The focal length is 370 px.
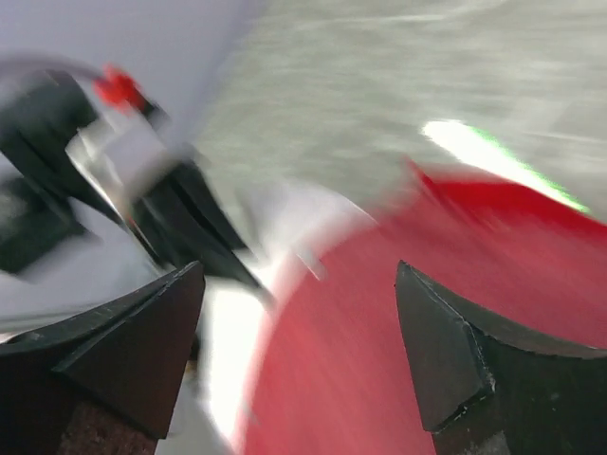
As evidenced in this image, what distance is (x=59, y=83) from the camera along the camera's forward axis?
0.271 metres

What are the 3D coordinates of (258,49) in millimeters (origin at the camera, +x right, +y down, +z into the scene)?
(-85, -282, 595)

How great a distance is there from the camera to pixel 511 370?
0.062 metres

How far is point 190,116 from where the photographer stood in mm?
687

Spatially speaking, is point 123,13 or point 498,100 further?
point 123,13

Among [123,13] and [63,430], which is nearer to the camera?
[63,430]

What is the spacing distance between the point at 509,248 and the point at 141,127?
0.322m

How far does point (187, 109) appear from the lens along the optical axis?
67.6 centimetres

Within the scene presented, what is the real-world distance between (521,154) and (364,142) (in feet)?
0.576

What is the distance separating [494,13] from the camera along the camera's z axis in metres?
0.377

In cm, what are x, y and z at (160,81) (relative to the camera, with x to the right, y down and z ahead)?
(-25.0, -24.1, 61.7)

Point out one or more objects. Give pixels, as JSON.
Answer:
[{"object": "pillowcase", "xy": [356, 322]}, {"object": "pillow", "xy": [285, 213]}]

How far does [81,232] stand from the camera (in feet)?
1.059

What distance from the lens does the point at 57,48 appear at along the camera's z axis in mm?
510

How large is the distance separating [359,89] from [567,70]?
22.0 cm

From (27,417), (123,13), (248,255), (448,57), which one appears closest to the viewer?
(27,417)

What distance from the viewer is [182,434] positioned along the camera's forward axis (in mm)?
649

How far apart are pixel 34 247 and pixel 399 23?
44.6 centimetres
